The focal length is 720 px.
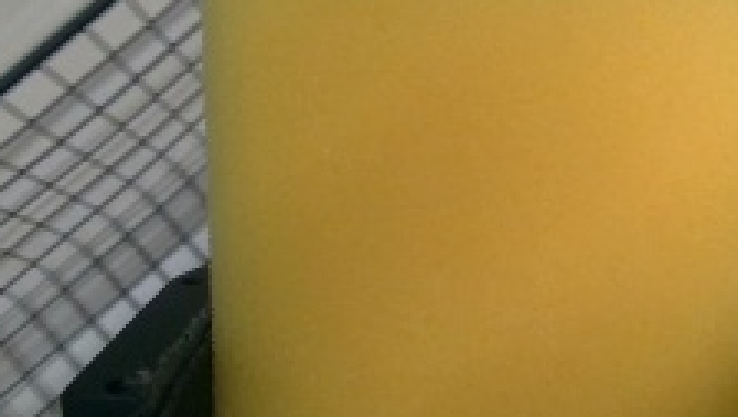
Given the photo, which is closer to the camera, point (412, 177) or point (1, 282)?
point (412, 177)

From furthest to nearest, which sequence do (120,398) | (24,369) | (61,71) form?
(61,71) → (24,369) → (120,398)

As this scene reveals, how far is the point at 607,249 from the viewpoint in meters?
0.075

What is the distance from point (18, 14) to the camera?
268 millimetres

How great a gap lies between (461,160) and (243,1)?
0.029m

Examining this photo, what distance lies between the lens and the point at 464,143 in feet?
0.250

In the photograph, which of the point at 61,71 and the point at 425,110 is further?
the point at 61,71

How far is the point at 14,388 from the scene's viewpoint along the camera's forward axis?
235 mm

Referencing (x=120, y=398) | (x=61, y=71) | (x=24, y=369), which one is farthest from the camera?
(x=61, y=71)

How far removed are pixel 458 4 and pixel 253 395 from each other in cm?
4.7

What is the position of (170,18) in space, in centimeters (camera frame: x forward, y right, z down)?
(25.9, -6.7, -6.5)

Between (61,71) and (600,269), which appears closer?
(600,269)

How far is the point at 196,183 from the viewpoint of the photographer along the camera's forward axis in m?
0.243

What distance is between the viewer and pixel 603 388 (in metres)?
0.074

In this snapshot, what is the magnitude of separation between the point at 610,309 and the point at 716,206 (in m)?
0.016

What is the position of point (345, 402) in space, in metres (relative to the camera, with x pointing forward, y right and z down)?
(0.075, -0.002, 0.020)

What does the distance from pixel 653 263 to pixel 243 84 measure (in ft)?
0.156

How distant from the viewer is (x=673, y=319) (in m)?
0.074

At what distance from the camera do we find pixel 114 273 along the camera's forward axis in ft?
0.789

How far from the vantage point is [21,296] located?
243mm

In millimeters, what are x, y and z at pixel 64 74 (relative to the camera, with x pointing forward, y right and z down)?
(260, -103, -45)
